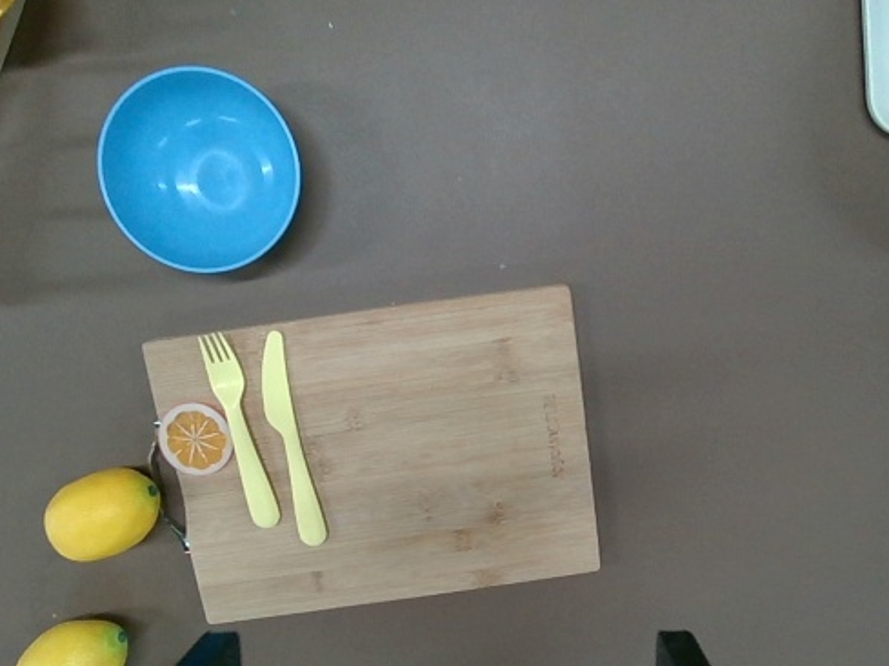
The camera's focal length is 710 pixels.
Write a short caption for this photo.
A tabletop scene seen from above, with a bowl, a board, cutlery and fruit.

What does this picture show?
A blue bowl sits on a grey-brown surface near a rectangular board holding a yellow fork, a yellow knife and an orange slice, with two lemons to the lower left.

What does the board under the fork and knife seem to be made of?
Wood, possibly bamboo

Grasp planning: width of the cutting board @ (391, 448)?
Around 325 mm

